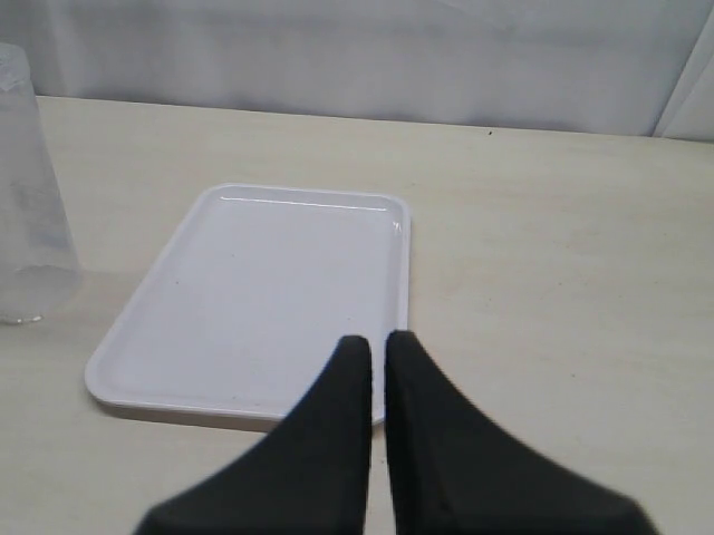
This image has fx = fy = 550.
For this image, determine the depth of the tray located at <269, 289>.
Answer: 42.6 cm
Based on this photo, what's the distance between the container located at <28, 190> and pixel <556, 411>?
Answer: 35.9 cm
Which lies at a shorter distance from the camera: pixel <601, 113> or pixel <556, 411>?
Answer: Pixel <556, 411>
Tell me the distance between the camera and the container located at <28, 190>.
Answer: 34.9 cm
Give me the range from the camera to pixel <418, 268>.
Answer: 46.0 cm
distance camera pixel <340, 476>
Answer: 6.3 cm
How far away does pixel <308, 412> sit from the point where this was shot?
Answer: 8.2 cm
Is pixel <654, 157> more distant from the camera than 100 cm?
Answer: Nope
